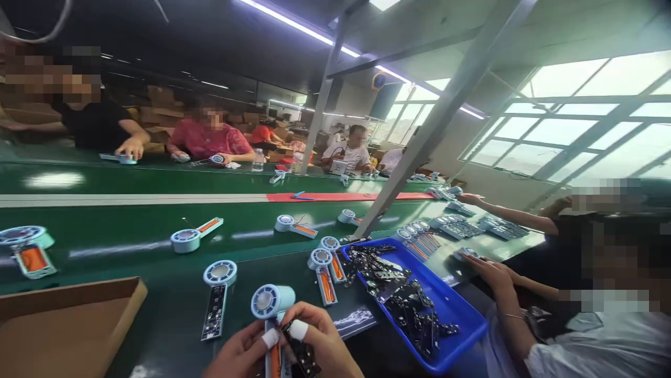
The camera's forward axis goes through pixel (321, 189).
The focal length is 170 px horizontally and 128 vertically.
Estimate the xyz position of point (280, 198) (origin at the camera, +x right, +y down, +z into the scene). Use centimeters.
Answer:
(-19.4, 5.5, 78.0)

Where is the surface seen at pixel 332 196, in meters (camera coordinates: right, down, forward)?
(0.062, 0.056, 0.941)

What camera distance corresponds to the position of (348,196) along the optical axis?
3.227ft

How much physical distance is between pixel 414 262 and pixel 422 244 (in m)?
0.120

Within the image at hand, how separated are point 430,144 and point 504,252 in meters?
1.074

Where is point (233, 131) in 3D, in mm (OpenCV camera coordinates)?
(-571, -497, 1068)

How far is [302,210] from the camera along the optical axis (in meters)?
0.834

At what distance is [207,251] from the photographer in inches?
17.14

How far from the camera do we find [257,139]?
2991mm

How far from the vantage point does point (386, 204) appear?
0.510 metres

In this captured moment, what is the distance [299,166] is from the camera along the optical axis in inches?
45.25

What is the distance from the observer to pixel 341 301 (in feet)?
1.345

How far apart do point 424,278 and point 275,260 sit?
45.7cm

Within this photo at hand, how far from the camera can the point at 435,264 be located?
1.971ft

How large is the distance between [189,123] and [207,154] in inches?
9.71

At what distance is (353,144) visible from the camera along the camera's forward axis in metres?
1.579

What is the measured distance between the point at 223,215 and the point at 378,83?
139.9 cm

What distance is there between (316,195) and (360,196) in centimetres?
29.7
